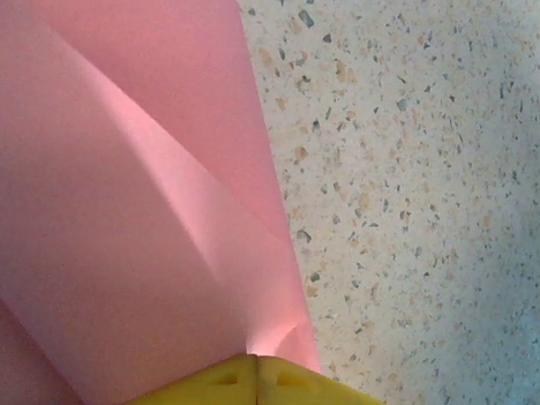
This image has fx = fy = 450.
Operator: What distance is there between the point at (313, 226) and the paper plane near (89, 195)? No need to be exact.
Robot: 6 centimeters
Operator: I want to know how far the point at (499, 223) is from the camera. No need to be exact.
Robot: 17 centimeters
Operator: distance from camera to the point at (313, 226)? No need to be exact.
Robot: 11 centimeters
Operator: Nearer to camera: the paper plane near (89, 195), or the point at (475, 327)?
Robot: The paper plane near (89, 195)
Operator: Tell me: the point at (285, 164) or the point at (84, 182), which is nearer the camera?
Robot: The point at (84, 182)
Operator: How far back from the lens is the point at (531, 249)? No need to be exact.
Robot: 18 centimeters
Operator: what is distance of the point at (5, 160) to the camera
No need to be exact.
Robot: 6 centimeters
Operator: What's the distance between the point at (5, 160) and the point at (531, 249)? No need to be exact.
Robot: 19 centimeters
